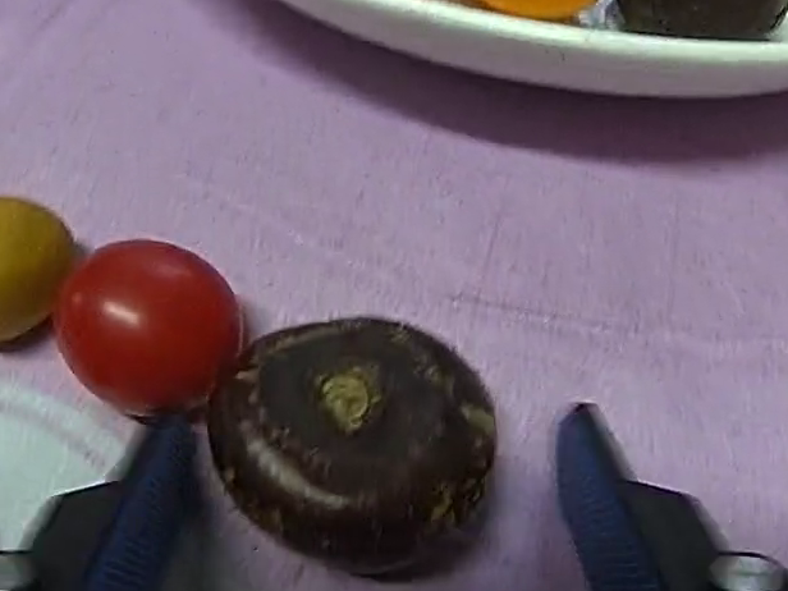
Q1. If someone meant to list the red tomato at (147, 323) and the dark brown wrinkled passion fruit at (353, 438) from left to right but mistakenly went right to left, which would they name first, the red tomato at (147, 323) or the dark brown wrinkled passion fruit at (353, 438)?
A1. The dark brown wrinkled passion fruit

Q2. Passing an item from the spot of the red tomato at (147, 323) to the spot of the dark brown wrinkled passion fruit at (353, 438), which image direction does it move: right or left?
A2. Right

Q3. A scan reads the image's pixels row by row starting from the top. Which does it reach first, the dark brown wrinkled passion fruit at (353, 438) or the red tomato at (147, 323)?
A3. The red tomato

